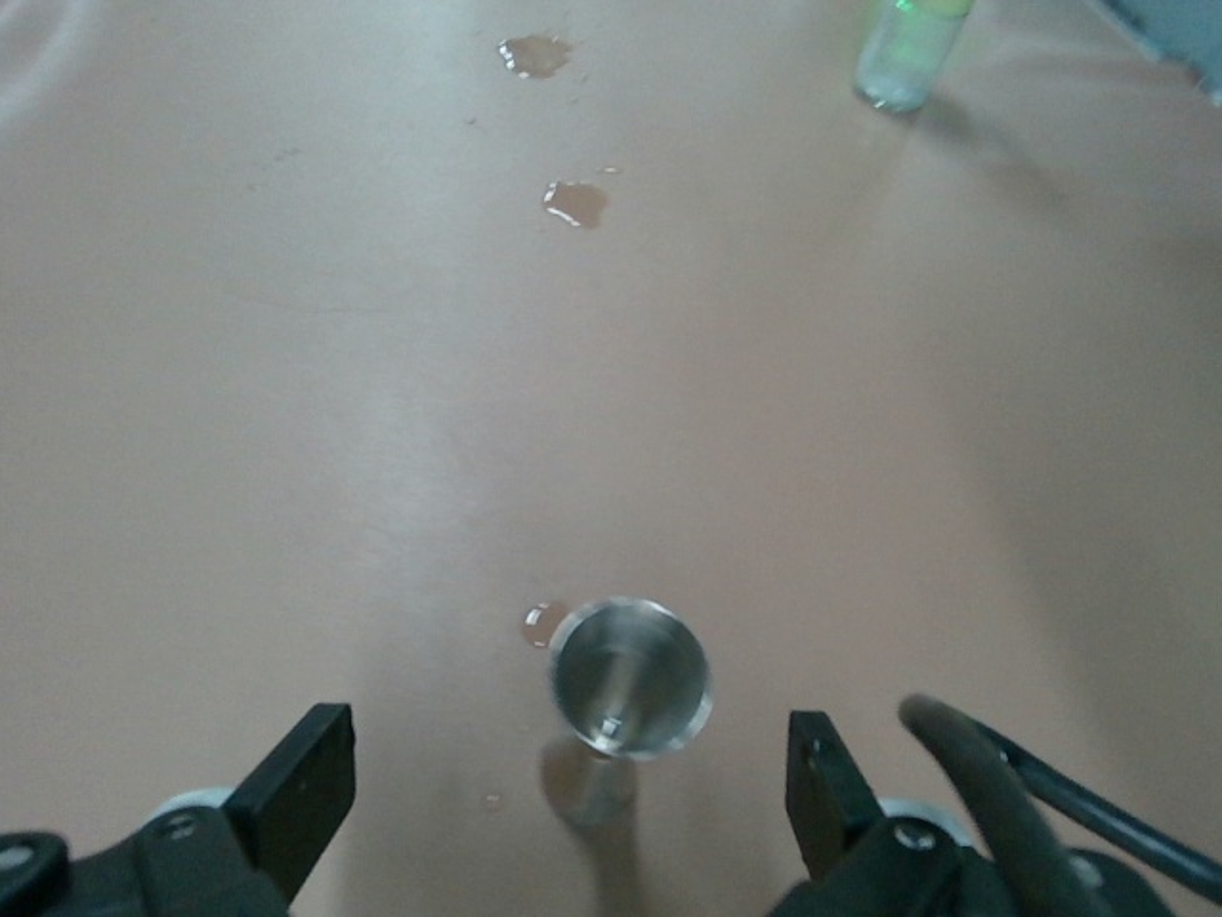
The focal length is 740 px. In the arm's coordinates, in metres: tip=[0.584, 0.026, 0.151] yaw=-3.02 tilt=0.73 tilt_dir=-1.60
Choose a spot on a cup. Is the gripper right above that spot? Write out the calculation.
Cup: at (631, 667)
Spot straight below the gripper: (543, 856)
Error right in the image ≈ 0.022 m
Error up in the image ≈ 0.041 m
Image right, in the arm's axes = (cos(yaw), sin(yaw)) = (cos(-3.02), sin(-3.02)) = (-0.993, -0.121)
Image up, in the arm's axes = (-sin(yaw), cos(yaw)) = (0.121, -0.993)
Move = error right * image right + error up * image up = 0.022 * (-0.993, -0.121) + 0.041 * (0.121, -0.993) = (-0.017, -0.043) m
Goal = tip + move = (0.584, 0.026) + (-0.017, -0.043) = (0.567, -0.017) m
Distance to move = sqrt((-0.017)^2 + (-0.043)^2) = 0.046 m
Lined up (within 0.02 m)? 0.046 >= 0.02, so no
